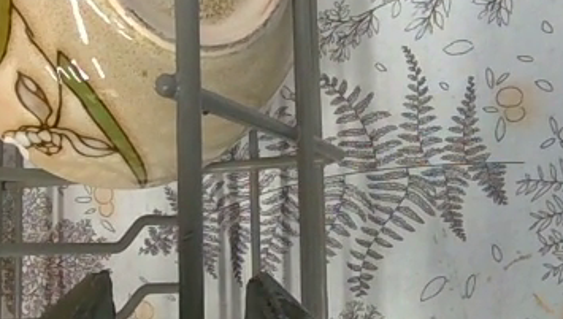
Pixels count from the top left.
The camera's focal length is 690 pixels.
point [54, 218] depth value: 33 cm
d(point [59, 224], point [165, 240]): 6 cm
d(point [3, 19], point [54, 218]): 18 cm
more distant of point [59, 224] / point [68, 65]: Point [59, 224]
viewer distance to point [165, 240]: 31 cm
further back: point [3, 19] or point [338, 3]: Point [338, 3]
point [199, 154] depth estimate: 13 cm
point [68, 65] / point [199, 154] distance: 6 cm
